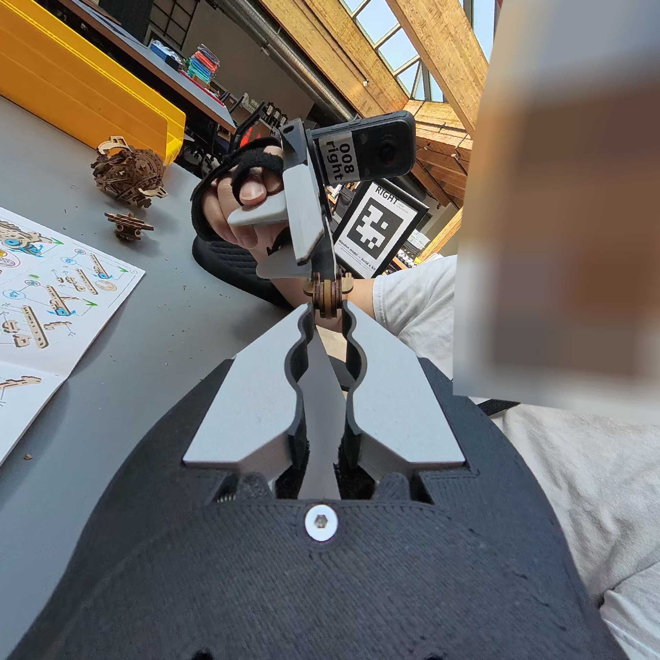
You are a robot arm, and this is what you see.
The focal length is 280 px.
### Which lies at a shorter distance from the camera: point (x=138, y=332) or point (x=369, y=404)?
point (x=369, y=404)

### Which lies at a shorter distance from the camera: point (x=8, y=172) or point (x=432, y=427)?
point (x=432, y=427)

### Which lies at a shorter distance from the camera: point (x=99, y=326) or point (x=59, y=547)?
point (x=59, y=547)

### At what distance from the camera does point (x=24, y=32) appear, in m? Number only.
0.337

### What's the as-the-crow-flies distance from point (x=59, y=547) to point (x=24, y=32), in m? Number only.
0.566

